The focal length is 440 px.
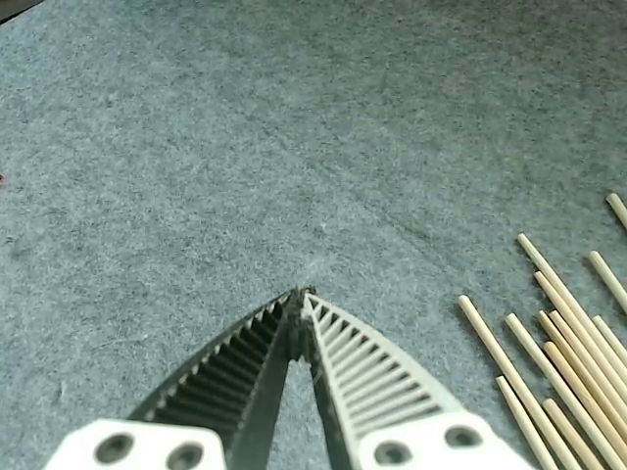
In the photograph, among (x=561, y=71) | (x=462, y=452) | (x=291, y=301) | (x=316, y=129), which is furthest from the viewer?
(x=561, y=71)

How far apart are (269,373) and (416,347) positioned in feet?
0.446

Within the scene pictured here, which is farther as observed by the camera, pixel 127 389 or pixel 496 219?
pixel 496 219

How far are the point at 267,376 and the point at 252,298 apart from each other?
5.26 inches

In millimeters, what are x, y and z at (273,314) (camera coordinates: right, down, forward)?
(-11, 22, 125)

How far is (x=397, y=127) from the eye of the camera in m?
0.292

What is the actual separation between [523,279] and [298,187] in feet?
0.449

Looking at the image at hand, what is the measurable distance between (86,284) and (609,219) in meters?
0.297

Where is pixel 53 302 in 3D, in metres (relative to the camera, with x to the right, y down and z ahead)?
(-0.135, 0.035, 0.231)

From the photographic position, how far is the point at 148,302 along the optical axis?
23.2 cm

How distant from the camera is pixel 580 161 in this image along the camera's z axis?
280 mm

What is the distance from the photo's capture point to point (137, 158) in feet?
0.909

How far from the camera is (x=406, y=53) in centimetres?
32.7

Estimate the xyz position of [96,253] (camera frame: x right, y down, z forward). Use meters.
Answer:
(-0.120, 0.010, 0.245)

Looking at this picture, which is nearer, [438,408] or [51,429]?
[438,408]

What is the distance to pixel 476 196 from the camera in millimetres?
267

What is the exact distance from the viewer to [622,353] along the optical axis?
216 mm

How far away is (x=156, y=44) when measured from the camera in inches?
12.87

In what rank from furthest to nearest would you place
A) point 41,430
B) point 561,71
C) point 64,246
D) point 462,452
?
point 561,71 → point 64,246 → point 41,430 → point 462,452

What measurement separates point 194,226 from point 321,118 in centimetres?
11.1

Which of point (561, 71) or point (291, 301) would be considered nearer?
point (291, 301)

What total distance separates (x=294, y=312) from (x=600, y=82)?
0.309 metres

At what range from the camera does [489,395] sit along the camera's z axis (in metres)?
0.212
